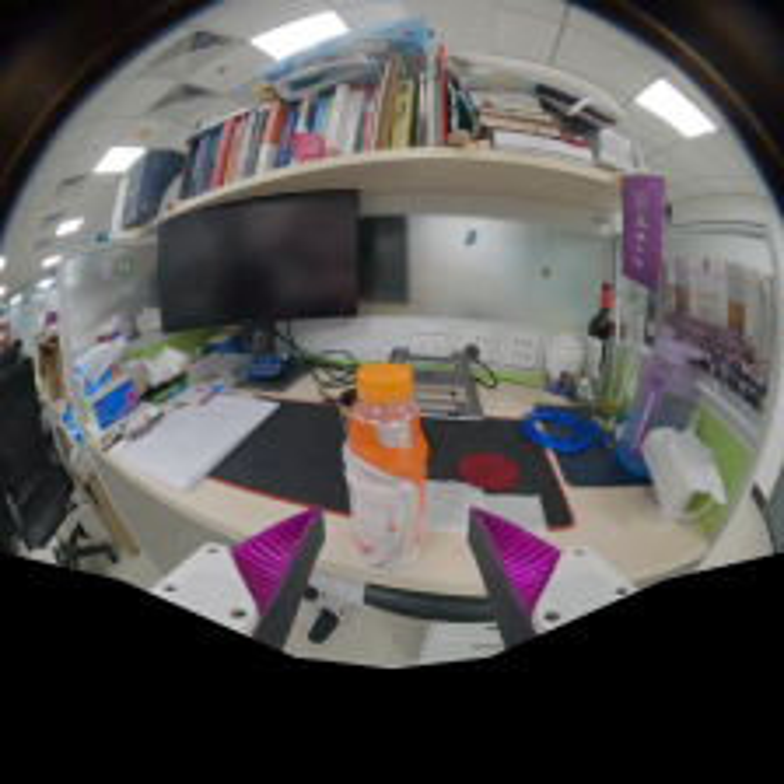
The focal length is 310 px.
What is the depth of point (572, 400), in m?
0.616
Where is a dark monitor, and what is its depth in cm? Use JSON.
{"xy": [278, 257], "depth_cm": 64.2}
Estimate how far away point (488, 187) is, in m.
0.540
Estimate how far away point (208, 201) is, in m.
0.510
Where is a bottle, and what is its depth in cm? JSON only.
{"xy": [386, 453], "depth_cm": 20.1}
